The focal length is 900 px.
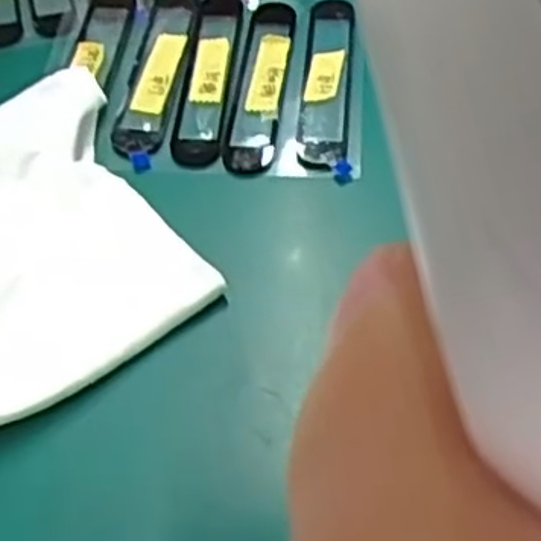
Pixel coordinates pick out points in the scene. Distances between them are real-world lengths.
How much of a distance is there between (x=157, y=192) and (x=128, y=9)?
0.08 meters

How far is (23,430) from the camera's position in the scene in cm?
21.9

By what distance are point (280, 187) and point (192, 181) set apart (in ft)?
0.09

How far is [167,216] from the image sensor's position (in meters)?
0.26

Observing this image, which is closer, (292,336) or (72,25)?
(292,336)

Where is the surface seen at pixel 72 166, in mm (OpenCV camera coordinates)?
(-57, -30, 266)

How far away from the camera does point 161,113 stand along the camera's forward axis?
0.945 feet

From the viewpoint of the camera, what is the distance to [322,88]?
0.960ft

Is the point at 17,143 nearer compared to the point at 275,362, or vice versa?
the point at 275,362

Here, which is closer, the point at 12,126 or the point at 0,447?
the point at 0,447

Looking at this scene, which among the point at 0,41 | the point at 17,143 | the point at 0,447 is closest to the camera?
the point at 0,447

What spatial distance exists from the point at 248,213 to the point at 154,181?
3.1cm

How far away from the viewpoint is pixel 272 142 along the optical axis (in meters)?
0.28

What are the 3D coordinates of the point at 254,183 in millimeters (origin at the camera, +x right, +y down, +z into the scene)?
(-5, -26, 270)

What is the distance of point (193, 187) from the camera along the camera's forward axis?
0.27 meters

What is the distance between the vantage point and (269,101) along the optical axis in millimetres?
290

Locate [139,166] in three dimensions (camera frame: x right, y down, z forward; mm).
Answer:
(-39, -31, 276)

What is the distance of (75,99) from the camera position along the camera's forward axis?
0.29 meters

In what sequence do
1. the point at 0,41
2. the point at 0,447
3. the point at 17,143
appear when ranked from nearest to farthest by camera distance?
the point at 0,447 < the point at 17,143 < the point at 0,41

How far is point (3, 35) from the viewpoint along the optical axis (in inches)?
12.39

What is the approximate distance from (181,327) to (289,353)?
29mm

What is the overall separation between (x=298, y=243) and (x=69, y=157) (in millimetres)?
72

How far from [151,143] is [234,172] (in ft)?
0.09
